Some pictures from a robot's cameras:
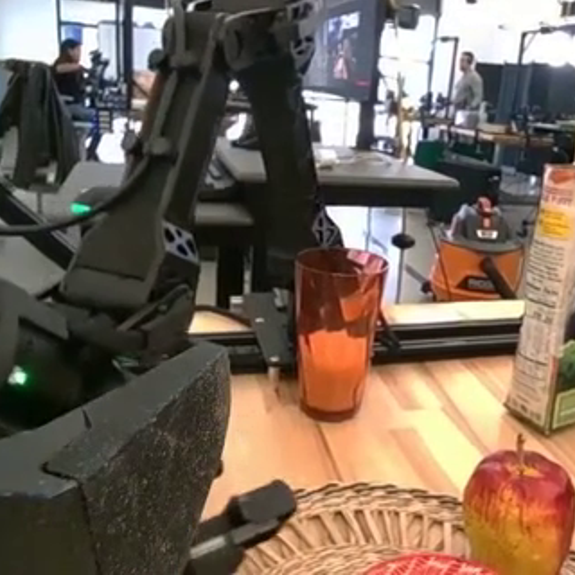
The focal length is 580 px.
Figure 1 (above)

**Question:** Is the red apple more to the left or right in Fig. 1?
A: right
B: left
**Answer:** A

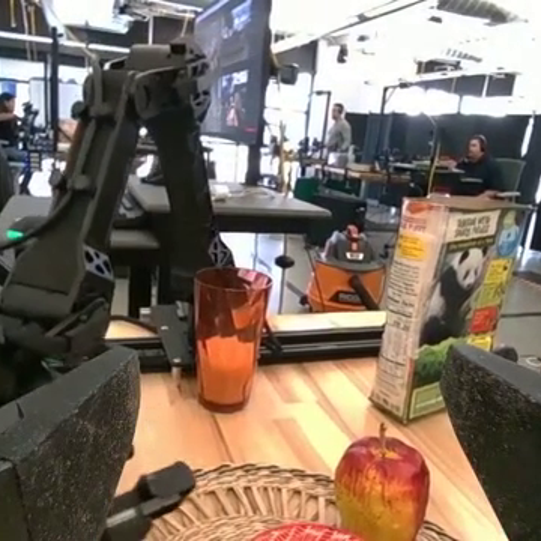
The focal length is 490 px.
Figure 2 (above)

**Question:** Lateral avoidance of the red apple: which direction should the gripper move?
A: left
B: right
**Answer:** A

